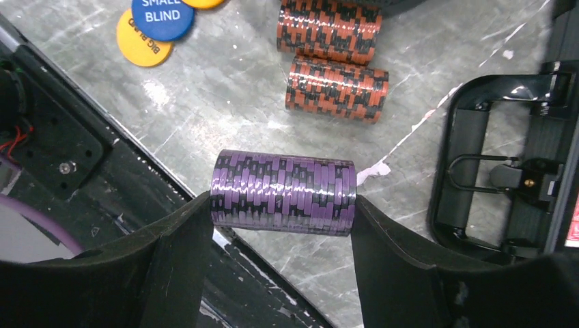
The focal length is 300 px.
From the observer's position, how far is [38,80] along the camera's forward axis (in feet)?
0.834

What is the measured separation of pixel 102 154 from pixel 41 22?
0.123m

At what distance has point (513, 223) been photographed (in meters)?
0.218

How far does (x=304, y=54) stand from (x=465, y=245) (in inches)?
7.22

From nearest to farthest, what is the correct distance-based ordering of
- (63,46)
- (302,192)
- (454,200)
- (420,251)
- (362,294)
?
(420,251)
(362,294)
(302,192)
(454,200)
(63,46)

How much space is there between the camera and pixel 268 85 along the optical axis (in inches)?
9.47

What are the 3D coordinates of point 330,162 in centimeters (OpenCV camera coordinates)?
(1.7, 0.0, 14.7)

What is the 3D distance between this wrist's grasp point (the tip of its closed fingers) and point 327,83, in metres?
0.091

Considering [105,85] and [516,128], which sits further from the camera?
[105,85]

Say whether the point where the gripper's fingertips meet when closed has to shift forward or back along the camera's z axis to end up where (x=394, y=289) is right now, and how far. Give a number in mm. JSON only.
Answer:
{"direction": "back", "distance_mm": 71}

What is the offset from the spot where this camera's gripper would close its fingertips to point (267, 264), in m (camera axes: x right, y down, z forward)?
(-0.019, 0.074, 0.123)

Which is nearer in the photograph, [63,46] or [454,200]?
[454,200]

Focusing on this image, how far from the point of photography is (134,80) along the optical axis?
251mm

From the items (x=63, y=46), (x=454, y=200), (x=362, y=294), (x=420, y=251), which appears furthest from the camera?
(x=63, y=46)

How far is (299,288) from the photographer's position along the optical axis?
26.8 cm

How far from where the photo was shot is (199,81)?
24.6 cm

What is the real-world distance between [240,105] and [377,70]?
112 millimetres

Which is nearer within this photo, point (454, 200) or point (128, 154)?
point (454, 200)

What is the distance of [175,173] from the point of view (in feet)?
0.858

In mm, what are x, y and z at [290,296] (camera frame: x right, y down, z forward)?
(-4, 122, 270)

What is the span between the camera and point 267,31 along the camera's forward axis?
23.4 centimetres

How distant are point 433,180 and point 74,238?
1.026ft

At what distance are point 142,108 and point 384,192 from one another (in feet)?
0.715

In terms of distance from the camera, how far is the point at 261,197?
0.136m

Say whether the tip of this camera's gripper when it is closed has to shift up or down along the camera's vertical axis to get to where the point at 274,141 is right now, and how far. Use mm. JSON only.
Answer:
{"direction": "up", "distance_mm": 36}

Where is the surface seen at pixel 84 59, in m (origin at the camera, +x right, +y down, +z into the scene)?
(-0.181, -0.089, 0.252)

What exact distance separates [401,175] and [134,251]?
210 millimetres
